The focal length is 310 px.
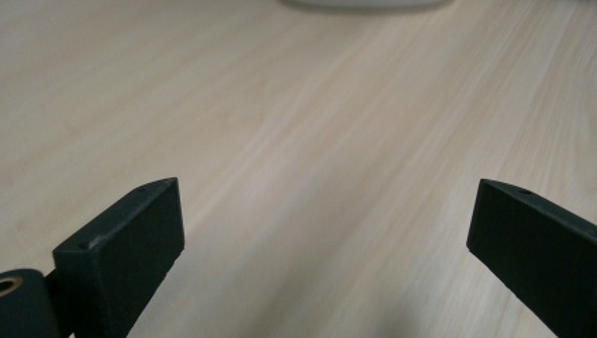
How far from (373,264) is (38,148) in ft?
0.666

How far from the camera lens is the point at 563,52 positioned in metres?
0.217

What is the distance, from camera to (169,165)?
6.75 inches

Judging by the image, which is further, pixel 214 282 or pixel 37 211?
pixel 37 211

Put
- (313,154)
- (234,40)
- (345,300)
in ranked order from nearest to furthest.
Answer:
(345,300)
(313,154)
(234,40)

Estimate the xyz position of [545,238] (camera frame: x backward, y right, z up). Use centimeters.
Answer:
(-7.0, 5.7, -1.6)

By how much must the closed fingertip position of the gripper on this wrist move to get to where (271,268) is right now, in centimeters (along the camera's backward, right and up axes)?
(-2.3, -2.2, -3.7)

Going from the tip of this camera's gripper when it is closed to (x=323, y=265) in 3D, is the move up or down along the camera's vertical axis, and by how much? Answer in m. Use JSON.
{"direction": "down", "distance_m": 0.036}

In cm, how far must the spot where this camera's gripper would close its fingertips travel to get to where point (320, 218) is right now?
4.0

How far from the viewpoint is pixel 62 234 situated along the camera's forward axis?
149 mm

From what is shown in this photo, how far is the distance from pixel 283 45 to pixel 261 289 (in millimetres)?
179

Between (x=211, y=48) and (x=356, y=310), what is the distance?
0.209 metres

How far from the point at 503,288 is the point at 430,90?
12.5cm

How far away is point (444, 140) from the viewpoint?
0.175 m

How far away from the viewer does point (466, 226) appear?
14.4 centimetres

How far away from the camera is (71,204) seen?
6.25 inches

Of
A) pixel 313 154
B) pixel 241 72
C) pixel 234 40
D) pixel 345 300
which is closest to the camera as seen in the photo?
pixel 345 300

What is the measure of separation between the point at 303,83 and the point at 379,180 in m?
0.089

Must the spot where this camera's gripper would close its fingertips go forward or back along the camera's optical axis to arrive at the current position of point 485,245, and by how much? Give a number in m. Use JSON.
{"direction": "back", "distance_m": 0.026}

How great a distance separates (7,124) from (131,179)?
106mm

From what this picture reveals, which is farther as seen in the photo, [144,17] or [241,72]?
[144,17]

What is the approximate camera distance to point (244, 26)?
253 mm

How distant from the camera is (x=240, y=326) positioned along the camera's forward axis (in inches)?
4.88

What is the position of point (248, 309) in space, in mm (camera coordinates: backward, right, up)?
(-127, -21, -58)

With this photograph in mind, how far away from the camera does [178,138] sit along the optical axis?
18.3 cm

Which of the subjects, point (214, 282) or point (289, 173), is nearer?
point (214, 282)

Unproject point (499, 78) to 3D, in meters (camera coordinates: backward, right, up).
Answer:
(-0.204, 0.135, 0.061)
